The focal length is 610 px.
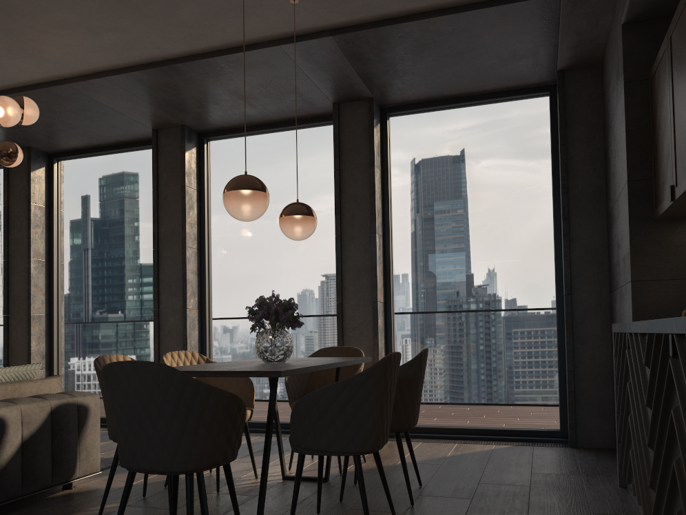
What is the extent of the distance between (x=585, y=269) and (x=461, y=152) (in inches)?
59.4

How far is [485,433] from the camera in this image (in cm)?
512

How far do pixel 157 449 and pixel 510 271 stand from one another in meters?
3.71

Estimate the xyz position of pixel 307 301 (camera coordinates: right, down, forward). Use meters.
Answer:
(-0.34, 0.42, 5.81)

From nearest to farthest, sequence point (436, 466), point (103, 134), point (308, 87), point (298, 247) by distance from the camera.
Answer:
point (436, 466) → point (308, 87) → point (298, 247) → point (103, 134)

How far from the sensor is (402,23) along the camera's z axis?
427cm

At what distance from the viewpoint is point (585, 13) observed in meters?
4.18

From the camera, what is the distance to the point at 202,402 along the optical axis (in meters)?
2.34

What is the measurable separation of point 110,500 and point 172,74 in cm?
325

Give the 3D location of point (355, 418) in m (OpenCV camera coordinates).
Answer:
(0.06, 0.70, 2.62)

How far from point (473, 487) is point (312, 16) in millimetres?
3210

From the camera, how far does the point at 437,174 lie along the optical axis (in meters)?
5.56

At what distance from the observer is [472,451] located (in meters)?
4.57

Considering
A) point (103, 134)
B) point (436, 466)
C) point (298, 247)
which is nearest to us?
point (436, 466)

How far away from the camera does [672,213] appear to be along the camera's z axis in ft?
11.1

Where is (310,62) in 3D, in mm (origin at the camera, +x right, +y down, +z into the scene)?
(-245, -1484, 4814)

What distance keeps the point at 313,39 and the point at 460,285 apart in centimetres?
235

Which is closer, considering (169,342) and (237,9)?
(237,9)

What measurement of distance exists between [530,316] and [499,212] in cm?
93

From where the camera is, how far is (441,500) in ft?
10.6

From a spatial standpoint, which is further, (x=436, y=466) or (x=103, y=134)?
(x=103, y=134)

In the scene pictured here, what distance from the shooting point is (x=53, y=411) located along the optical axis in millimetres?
3447

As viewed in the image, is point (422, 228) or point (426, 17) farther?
point (422, 228)
